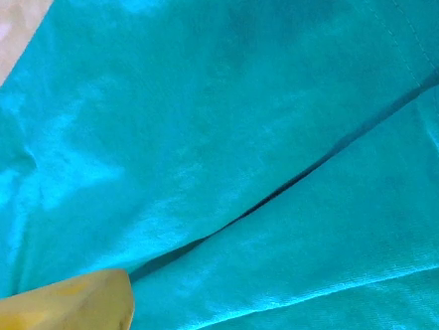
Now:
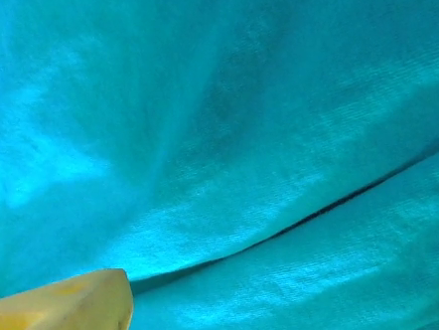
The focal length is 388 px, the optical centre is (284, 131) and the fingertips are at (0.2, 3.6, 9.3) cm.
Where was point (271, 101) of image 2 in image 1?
[234, 118]
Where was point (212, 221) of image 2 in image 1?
[198, 207]
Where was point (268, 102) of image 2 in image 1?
[232, 120]
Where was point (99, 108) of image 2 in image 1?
[115, 129]
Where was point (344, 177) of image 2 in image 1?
[283, 169]
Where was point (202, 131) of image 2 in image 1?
[188, 142]
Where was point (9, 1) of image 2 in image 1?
[49, 53]
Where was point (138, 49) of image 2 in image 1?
[143, 85]
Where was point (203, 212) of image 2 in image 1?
[191, 200]
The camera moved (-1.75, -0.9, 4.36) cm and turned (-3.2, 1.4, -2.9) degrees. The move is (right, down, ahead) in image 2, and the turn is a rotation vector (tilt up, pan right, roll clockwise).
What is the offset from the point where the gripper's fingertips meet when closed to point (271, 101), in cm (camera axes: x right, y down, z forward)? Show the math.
In image 1: (234, 118)
Lens distortion: small
Without the rotation = (234, 118) rotated by (3.2, -1.4, 2.9) degrees = (225, 93)
Parallax in x = 225 - 271 = -46 px
Pixels from centre = 225 - 284 = -59 px
Depth = (focal length * move right - pixels from centre * move ahead) / parallax = (388 * (-1.75) - (-59) * 4.36) / (-46) = (-679 - (-257.24)) / (-46) = -421.76 / (-46) = 9.2 cm
Right of the camera = (x - centre x) * depth / focal length = (271 - 284) * 9.2 / 388 = -0.3 cm
Down from the camera = (y - centre y) * depth / focal length = (101 - 131) * 9.2 / 388 = -0.7 cm
From the fingertips = (right, down, depth) - fingertips = (-0.3, -0.7, 9.2) - (0.2, 3.6, 9.3) = (-0.5, -4.3, -0.1) cm
Between the fingers? no
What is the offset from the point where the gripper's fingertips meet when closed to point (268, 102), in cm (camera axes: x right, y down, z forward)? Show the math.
In image 1: (232, 120)
Lens distortion: small
Without the rotation = (232, 120) rotated by (3.2, -1.4, 2.9) degrees = (223, 95)
Parallax in x = 223 - 268 = -45 px
Pixels from centre = 223 - 284 = -61 px
Depth = (focal length * move right - pixels from centre * move ahead) / parallax = (388 * (-1.75) - (-61) * 4.36) / (-45) = (-679 - (-265.96)) / (-45) = -413.04 / (-45) = 9.2 cm
Right of the camera = (x - centre x) * depth / focal length = (268 - 284) * 9.2 / 388 = -0.4 cm
Down from the camera = (y - centre y) * depth / focal length = (102 - 131) * 9.2 / 388 = -0.7 cm
From the fingertips = (right, down, depth) - fingertips = (-0.4, -0.7, 9.2) - (0.2, 3.6, 9.3) = (-0.6, -4.3, -0.1) cm
Between the fingers? no
